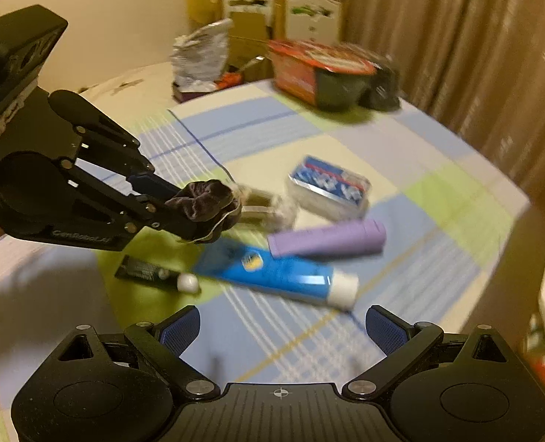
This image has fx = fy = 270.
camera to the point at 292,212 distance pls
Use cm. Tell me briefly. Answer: The point at 292,212 lies at roughly 27.0 cm from the camera.
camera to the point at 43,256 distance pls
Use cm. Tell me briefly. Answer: The point at 43,256 lies at roughly 22.4 cm from the camera.
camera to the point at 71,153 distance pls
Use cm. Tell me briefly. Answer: The point at 71,153 lies at roughly 12.6 cm from the camera.
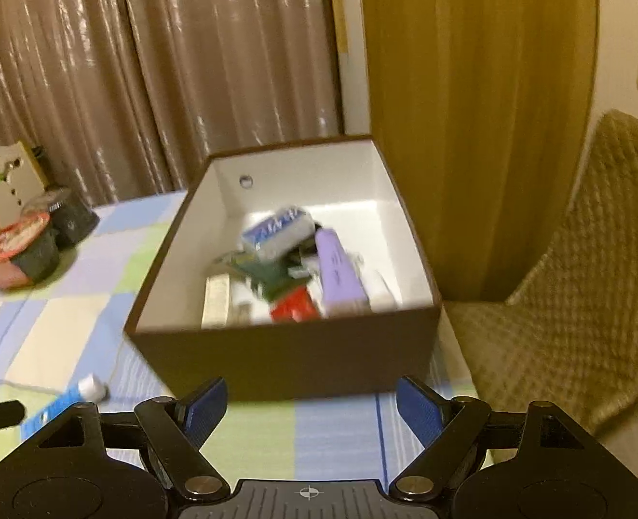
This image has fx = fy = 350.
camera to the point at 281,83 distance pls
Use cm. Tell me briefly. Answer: The point at 281,83 lies at roughly 133.7 cm from the camera.
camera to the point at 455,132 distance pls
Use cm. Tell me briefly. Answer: The point at 455,132 lies at roughly 64.6 cm from the camera.
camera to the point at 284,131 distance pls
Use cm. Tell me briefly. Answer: The point at 284,131 lies at roughly 147.4 cm from the camera.
